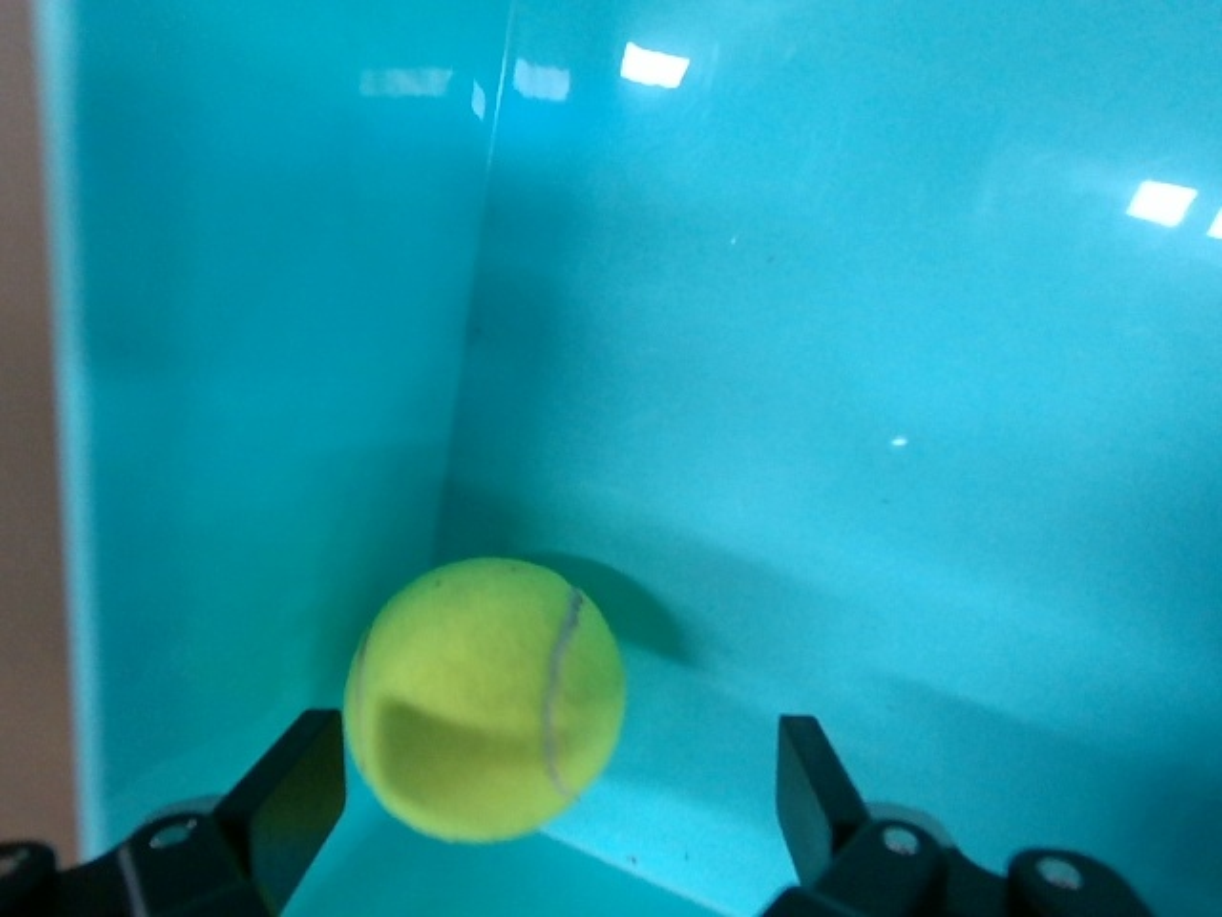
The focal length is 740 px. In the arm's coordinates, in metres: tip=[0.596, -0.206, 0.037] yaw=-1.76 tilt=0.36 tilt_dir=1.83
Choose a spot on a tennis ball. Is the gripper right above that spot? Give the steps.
Tennis ball: at (485, 679)
Going straight down, the gripper lands at: (567, 730)
Offset right in the image: about -0.016 m
Offset up in the image: about 0.014 m
Image right, in the arm's axes = (cos(yaw), sin(yaw)) = (cos(-1.76), sin(-1.76)) = (-0.188, -0.982)
Image up, in the arm's axes = (-sin(yaw), cos(yaw)) = (0.982, -0.188)
Move = offset right * image right + offset up * image up = -0.016 * (-0.188, -0.982) + 0.014 * (0.982, -0.188) = (0.017, 0.013) m
Goal = tip + move = (0.596, -0.206) + (0.017, 0.013) = (0.613, -0.193) m
Distance to move = sqrt(0.017^2 + 0.013^2) = 0.021 m
Lined up (within 0.02 m)? 0.021 >= 0.02, so no
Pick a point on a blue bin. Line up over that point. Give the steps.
Blue bin: at (795, 323)
Going straight down, the gripper lands at: (567, 730)
Offset right in the image: about 0.041 m
Offset up in the image: about 0.087 m
Image right, in the arm's axes = (cos(yaw), sin(yaw)) = (cos(-1.76), sin(-1.76)) = (-0.188, -0.982)
Image up, in the arm's axes = (-sin(yaw), cos(yaw)) = (0.982, -0.188)
Move = offset right * image right + offset up * image up = 0.041 * (-0.188, -0.982) + 0.087 * (0.982, -0.188) = (0.078, -0.057) m
Goal = tip + move = (0.596, -0.206) + (0.078, -0.057) = (0.674, -0.263) m
Distance to move = sqrt(0.078^2 + (-0.057)^2) = 0.097 m
Already lined up (within 0.02 m)? 0.097 >= 0.02, so no
